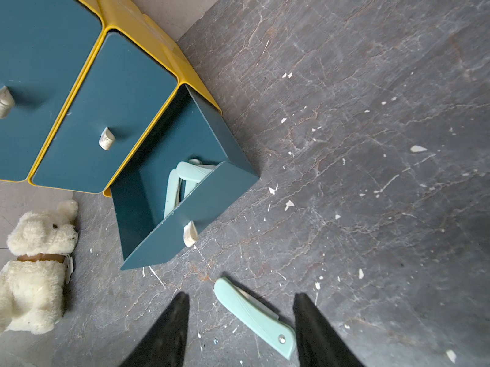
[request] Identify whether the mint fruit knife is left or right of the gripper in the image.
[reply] right
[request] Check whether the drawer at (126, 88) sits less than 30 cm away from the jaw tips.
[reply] yes
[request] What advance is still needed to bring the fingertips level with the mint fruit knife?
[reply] 6 cm
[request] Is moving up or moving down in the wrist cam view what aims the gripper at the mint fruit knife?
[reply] down
